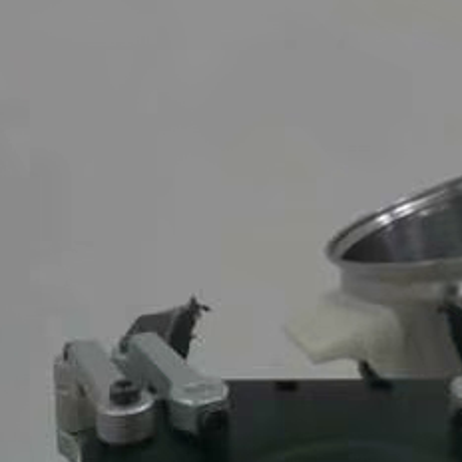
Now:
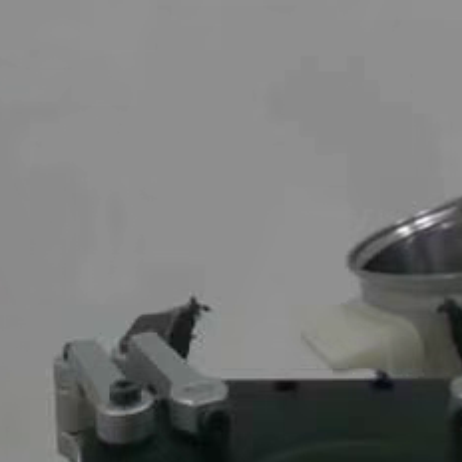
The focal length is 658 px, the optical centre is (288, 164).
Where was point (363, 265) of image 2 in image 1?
[342, 255]
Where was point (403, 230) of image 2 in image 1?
[383, 218]
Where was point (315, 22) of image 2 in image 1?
[292, 12]
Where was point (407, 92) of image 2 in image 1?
[385, 80]
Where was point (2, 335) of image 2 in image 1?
out of view
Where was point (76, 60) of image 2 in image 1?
[50, 54]
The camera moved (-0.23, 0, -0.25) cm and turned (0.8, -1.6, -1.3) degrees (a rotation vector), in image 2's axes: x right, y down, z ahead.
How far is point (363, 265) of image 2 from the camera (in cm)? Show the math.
Match in image 1: (342, 255)
Lens distortion: small
With the camera's turn undone = (342, 255) rotated by (-0.8, 1.6, 1.3) degrees = (358, 266)
Parallax in x = 358 - 363 = -5 px, too small to triangulate
Estimated depth ≈ 41.1 cm
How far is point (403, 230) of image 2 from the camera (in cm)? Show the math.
Match in image 1: (383, 218)
Lens distortion: small
With the camera's turn undone = (383, 218) rotated by (-0.8, 1.6, 1.3) degrees = (401, 230)
Parallax in x = 401 - 403 = -2 px, too small to triangulate
Estimated depth ≈ 47.0 cm
